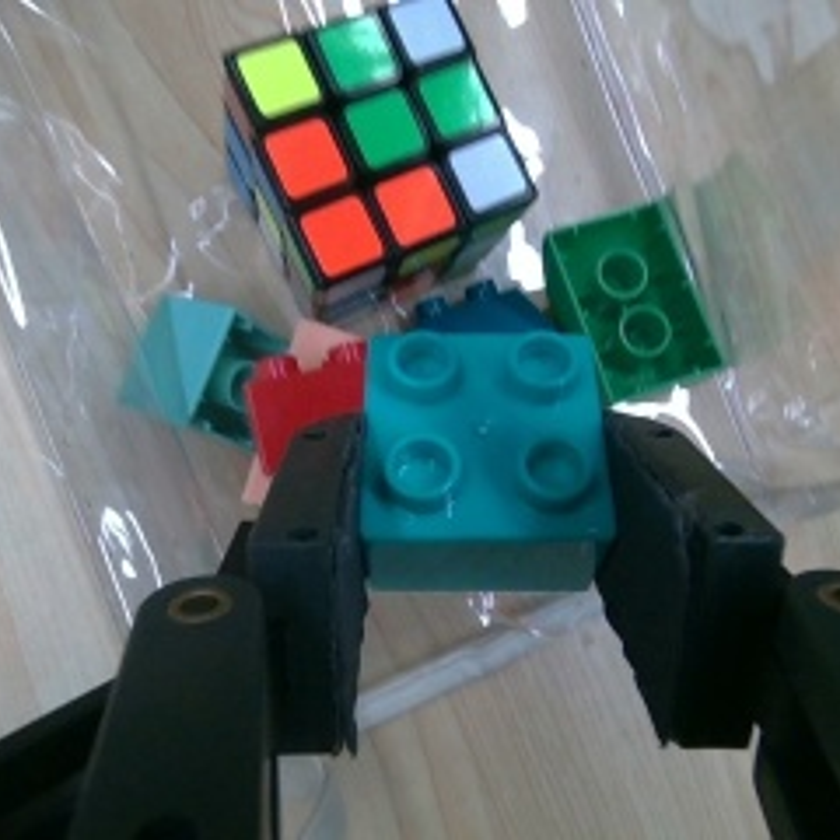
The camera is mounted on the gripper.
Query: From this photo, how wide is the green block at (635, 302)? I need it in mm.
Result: 34 mm
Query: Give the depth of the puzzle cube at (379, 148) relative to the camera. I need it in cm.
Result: 16.7 cm
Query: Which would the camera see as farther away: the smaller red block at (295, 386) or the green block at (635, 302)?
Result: The green block
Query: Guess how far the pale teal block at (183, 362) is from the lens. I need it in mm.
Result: 186 mm
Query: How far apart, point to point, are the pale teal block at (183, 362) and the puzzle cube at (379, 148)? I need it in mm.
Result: 70 mm
